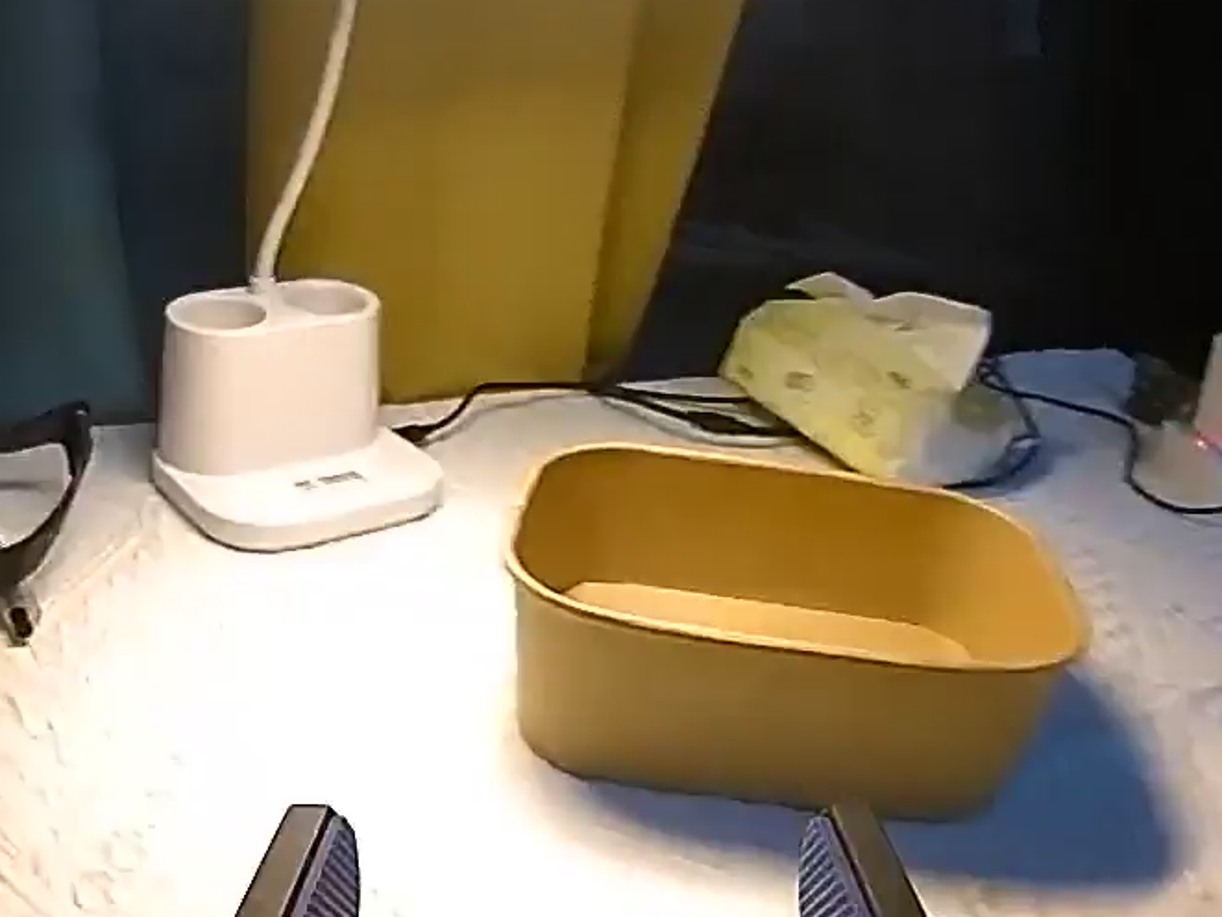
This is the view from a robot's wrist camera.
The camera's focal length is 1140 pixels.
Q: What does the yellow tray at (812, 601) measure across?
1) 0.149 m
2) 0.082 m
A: 1)
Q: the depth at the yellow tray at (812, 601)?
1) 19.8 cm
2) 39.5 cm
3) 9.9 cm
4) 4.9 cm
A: 2)
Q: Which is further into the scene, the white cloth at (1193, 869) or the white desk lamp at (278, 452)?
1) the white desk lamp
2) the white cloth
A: 1)
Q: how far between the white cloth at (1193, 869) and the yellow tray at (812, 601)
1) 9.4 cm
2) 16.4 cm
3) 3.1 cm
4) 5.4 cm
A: 2)
